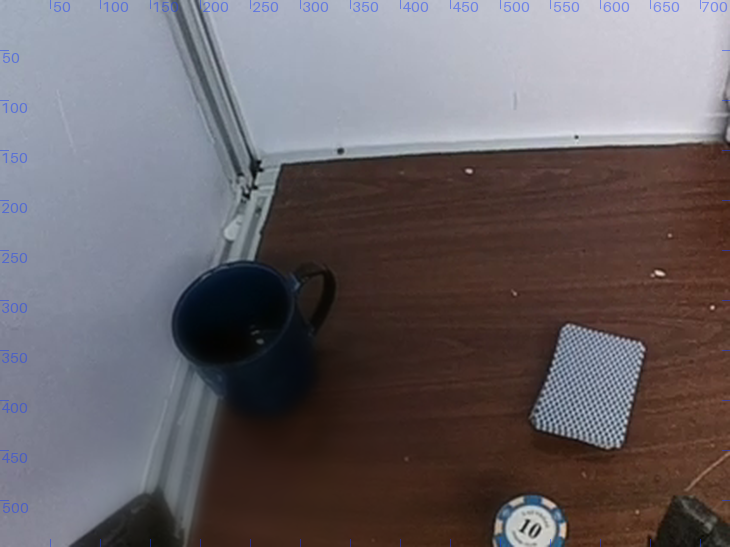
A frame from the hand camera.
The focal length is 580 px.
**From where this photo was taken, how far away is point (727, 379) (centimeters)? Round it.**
37 cm.

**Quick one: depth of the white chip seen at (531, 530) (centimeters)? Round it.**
29 cm.

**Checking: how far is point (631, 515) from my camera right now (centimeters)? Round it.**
33 cm.

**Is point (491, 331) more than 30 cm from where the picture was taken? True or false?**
True.

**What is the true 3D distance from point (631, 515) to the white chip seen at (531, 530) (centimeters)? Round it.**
9 cm.

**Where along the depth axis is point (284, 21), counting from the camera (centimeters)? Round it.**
53 cm.

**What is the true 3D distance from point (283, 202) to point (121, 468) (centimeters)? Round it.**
30 cm.

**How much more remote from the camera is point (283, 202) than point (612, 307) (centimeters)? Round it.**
15 cm.

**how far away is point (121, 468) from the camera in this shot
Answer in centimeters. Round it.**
43 cm.

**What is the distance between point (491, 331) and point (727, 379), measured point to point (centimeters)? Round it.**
19 cm.

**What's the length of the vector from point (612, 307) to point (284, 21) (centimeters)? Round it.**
40 cm.

